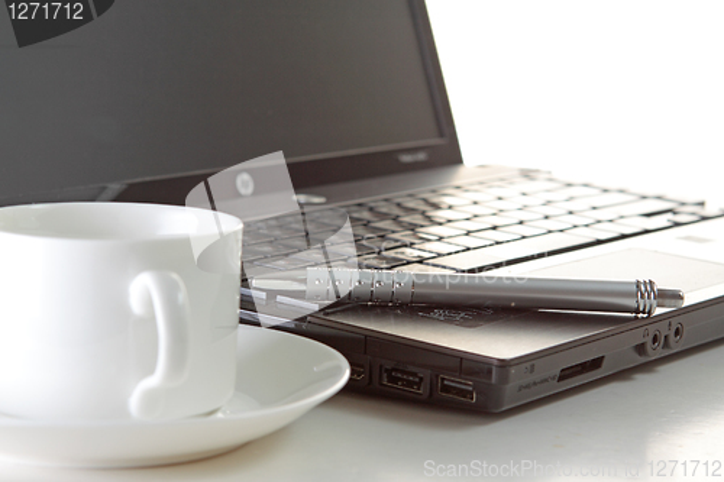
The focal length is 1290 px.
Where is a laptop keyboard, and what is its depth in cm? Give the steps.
Location: (464, 227)
Edges: (246, 245), (716, 214)
Span in the image = √((716 − 246)² + (245 − 214)²) = 471 px
Physical span ≈ 20.3 cm
Distance = focal length × physical span / span in the image = 1290 × 20.3 / 471 = 55.6 cm
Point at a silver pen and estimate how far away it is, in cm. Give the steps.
Location: (466, 290)
Edges: (249, 281), (679, 298)
Span in the image = √((679 − 249)² + (298 − 281)²) = 430 px
Physical span ≈ 14.2 cm
Distance = focal length × physical span / span in the image = 1290 × 14.2 / 430 = 42.6 cm
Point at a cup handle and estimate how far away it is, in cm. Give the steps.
Location: (170, 337)
Edges: (157, 417), (165, 271)
Span in the image = √((165 − 157)² + (417 − 271)²) = 146 px
Physical span ≈ 4.0 cm
Distance = focal length × physical span / span in the image = 1290 × 4.0 / 146 = 35.3 cm
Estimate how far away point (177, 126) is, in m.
0.578
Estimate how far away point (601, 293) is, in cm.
42.5
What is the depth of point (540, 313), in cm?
42.9
